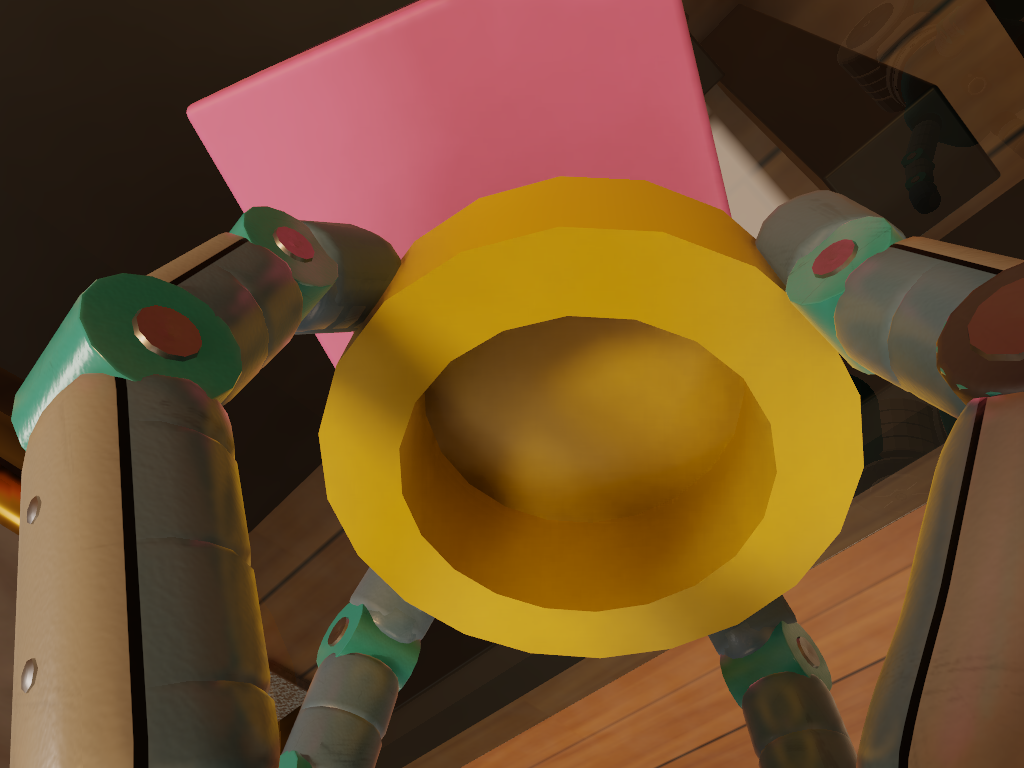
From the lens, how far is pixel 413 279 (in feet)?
0.307

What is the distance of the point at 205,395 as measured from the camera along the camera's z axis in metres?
0.063

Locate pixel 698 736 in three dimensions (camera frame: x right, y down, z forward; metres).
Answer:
(0.280, 0.530, 1.081)

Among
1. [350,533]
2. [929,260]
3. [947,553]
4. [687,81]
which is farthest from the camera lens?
[687,81]

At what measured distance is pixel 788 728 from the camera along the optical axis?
0.372 feet

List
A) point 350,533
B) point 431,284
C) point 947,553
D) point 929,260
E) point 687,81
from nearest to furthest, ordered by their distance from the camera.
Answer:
1. point 947,553
2. point 929,260
3. point 431,284
4. point 350,533
5. point 687,81

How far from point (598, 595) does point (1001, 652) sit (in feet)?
0.281

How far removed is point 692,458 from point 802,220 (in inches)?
2.03

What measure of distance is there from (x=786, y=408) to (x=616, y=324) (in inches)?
1.22

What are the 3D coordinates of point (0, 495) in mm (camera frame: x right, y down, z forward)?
(-170, 37, 239)

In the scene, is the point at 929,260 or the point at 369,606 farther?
the point at 369,606

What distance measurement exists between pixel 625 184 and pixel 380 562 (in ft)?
0.234

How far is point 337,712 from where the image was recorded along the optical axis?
116 mm

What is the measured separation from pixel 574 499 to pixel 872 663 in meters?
1.021

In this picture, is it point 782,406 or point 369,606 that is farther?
point 369,606

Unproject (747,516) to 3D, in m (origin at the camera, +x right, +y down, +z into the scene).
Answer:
(0.037, 0.021, 0.114)

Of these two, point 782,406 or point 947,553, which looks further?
point 782,406

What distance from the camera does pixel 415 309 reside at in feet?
0.309

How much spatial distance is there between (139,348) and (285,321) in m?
0.023

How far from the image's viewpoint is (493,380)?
12.5 centimetres

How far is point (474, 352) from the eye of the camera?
0.122 m

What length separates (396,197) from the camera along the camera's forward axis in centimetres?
15.4

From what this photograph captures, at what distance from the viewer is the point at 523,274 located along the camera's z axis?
0.091 m
